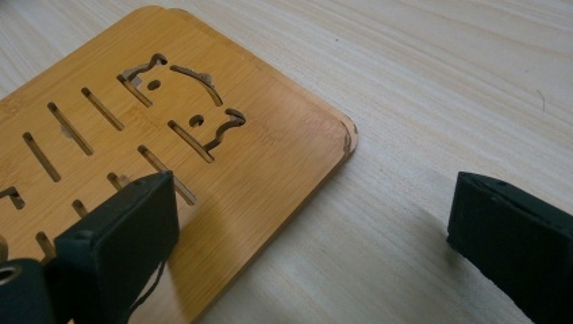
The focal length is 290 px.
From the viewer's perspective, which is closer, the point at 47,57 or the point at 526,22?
the point at 526,22

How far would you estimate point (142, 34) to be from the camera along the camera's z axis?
5.89 inches

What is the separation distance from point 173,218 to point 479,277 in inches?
3.77

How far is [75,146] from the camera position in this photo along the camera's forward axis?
4.83 inches

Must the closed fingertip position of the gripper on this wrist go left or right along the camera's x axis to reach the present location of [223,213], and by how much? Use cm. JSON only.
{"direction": "left", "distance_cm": 3.0}

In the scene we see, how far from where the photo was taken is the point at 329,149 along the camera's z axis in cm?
10.8

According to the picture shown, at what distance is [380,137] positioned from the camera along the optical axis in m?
0.120

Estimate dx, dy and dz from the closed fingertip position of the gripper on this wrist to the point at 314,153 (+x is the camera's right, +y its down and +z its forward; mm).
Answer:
(1, -10, -5)

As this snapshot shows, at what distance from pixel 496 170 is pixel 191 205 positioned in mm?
112

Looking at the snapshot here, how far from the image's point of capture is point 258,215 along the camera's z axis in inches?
3.95

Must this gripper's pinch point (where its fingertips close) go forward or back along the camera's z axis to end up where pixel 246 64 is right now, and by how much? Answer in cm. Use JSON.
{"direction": "forward", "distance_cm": 1.9}

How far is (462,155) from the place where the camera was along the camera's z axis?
0.112 m

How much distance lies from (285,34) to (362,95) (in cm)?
5.5

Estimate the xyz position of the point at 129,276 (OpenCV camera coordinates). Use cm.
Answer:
(-3.3, 2.4, 6.2)

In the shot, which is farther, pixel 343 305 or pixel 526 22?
pixel 526 22

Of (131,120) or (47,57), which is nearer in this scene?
(131,120)

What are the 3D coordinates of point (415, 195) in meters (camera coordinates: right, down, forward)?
(0.047, 0.012, 0.107)

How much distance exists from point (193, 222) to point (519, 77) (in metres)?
0.146

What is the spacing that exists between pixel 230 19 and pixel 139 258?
14.0 centimetres

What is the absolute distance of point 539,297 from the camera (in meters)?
0.060

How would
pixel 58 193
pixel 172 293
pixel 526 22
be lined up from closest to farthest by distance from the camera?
pixel 172 293 → pixel 58 193 → pixel 526 22

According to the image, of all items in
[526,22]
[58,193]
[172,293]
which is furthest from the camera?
[526,22]

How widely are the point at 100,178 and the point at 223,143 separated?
50 millimetres

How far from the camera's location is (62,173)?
0.385ft

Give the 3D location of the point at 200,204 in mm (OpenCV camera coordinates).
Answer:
(-30, 15, 103)

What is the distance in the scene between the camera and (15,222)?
109 mm

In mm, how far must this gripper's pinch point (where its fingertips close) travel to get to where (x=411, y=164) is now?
40
